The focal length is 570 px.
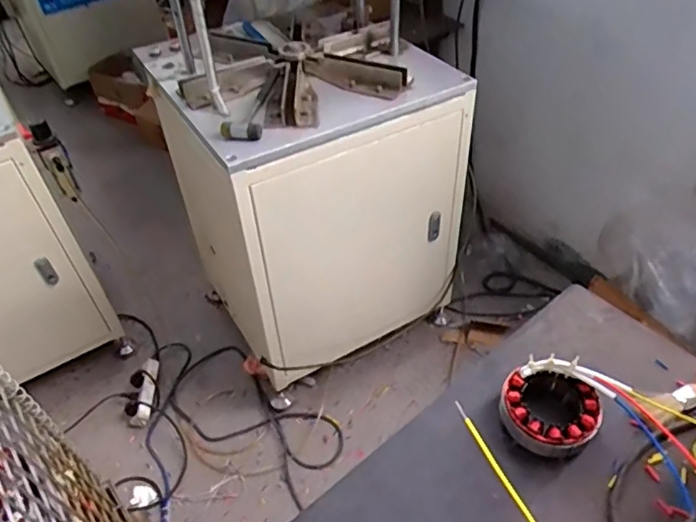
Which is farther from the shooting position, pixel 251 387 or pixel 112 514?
pixel 251 387

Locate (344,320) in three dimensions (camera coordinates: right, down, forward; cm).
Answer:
(-1.0, 14.5, 137.2)

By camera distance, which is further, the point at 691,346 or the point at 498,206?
the point at 498,206

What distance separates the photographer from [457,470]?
51.6 cm

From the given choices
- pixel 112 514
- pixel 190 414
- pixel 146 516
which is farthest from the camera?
pixel 190 414

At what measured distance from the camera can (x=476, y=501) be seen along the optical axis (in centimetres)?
50.1

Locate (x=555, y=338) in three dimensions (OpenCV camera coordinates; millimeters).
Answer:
(223, 84, 611)

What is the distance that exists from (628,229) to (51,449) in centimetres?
122.7

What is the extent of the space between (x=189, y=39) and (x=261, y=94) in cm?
19.1

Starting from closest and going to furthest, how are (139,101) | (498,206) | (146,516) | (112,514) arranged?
(112,514) → (146,516) → (498,206) → (139,101)

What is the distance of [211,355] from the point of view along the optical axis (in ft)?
5.36

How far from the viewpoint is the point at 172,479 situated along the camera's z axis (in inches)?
53.65

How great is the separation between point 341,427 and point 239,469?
0.27 m

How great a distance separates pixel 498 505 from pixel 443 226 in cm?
91.2

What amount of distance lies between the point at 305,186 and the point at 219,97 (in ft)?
0.78

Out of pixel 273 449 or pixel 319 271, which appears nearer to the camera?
pixel 319 271

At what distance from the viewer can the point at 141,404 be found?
144.6 cm

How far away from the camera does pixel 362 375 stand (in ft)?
4.93

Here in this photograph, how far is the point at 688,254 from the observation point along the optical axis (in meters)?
1.17

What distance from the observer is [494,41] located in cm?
164.0

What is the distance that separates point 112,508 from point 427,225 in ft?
2.95

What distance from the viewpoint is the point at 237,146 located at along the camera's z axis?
0.99 meters

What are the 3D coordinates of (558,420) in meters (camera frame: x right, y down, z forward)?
(0.206, 0.155, 0.552)
